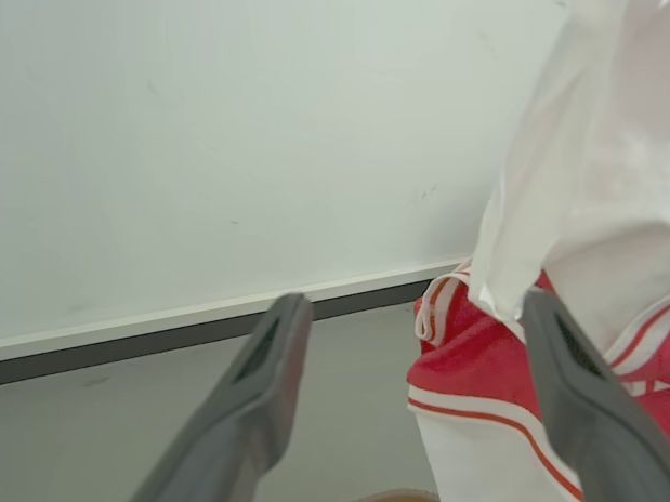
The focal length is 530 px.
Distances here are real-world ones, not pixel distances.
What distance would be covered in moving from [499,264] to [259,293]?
668 mm

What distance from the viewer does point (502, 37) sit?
717 millimetres

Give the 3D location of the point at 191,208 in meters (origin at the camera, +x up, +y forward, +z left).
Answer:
(0.054, 0.704, 0.180)

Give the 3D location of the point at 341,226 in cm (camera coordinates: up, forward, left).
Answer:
(3.6, 79.5, -1.2)

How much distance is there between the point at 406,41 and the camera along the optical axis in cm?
67.9

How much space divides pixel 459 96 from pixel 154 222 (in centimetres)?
44.4

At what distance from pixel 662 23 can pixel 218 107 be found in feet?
1.866

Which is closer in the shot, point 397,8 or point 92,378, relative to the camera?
point 397,8

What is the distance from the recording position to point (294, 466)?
639 mm

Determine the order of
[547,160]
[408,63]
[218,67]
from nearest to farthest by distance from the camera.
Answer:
[547,160], [218,67], [408,63]

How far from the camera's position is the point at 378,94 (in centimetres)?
70.3

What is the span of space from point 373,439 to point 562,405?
638mm

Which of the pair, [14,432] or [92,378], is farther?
[92,378]

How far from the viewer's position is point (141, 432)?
2.238 feet

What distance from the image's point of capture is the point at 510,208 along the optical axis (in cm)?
15.9

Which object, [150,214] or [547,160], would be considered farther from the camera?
[150,214]

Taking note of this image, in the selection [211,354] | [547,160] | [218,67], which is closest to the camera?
[547,160]

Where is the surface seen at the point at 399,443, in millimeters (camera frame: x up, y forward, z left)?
(-249, 672, -84)

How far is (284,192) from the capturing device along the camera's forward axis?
73.4cm

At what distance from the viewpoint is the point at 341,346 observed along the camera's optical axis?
820 mm

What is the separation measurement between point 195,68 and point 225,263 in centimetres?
26.5

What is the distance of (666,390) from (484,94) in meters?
0.665

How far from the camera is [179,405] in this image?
71.7 cm
